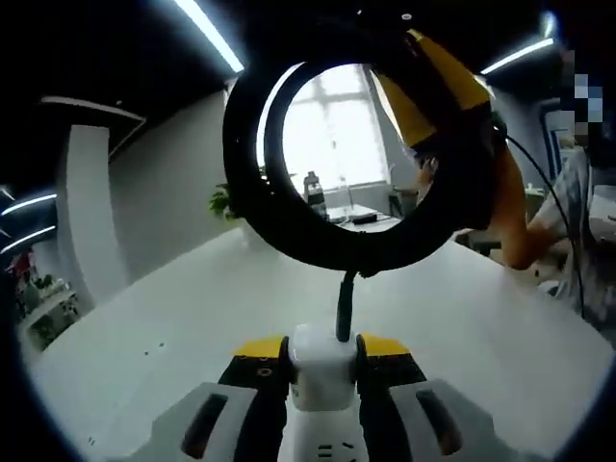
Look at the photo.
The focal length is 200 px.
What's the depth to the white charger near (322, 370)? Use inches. 3 inches.
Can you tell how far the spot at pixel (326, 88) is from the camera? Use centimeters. I'd say 187 centimeters.
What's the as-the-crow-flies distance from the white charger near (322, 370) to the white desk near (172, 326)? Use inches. About 14 inches, straight-line.
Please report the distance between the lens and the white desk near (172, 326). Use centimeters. Roughly 28 centimeters from the viewpoint.
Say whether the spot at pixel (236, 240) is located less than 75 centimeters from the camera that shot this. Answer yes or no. no
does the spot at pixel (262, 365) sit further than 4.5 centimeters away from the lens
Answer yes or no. yes
